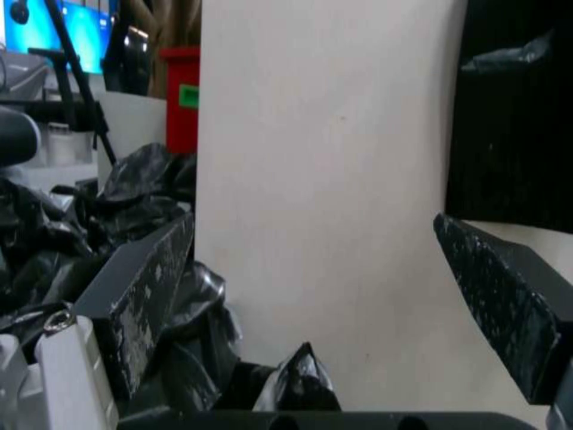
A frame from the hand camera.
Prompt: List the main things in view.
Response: Gripper jaws, off-white surface, black plastic, red container, blue screen

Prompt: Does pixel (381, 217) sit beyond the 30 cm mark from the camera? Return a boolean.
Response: true

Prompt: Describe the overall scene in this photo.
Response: A gripper with two dark, scuffed jaws is open in front of a plain off-white surface. Crumpled shiny black plastic fills the lower left, and a cluttered background with various equipment shows at the upper left. Another piece of black material is at the upper right.

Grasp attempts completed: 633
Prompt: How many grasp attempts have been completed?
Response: 633 grasp attempts have been completed.

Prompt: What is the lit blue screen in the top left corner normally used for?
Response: Displaying images or information

